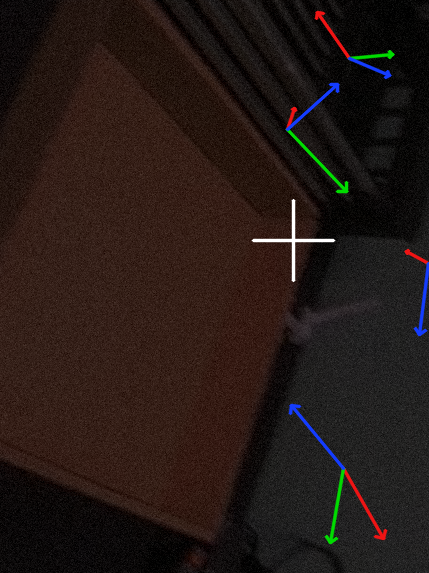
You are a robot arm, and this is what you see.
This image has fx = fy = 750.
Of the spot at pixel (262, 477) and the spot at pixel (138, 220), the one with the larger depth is the spot at pixel (262, 477).
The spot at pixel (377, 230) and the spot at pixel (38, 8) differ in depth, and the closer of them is the spot at pixel (38, 8).
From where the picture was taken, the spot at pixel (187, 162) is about 412 millimetres away.
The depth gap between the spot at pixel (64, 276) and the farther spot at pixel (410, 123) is 127 millimetres.
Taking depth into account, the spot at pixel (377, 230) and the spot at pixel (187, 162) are 122 millimetres apart.
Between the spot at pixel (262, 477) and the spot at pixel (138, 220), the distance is 224 millimetres.
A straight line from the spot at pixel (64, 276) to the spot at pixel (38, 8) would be 119 millimetres long.
